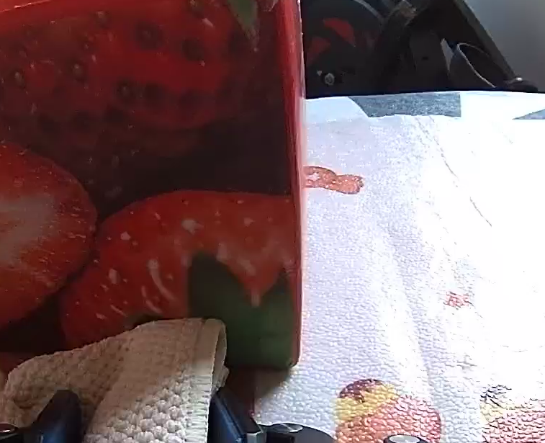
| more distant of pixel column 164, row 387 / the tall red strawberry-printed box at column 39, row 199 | the tall red strawberry-printed box at column 39, row 199 |
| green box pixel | not in this picture |
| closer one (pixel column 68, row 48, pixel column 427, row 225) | pixel column 68, row 48 |
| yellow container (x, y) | yellow container not visible |
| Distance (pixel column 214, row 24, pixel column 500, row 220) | 0.199 m |
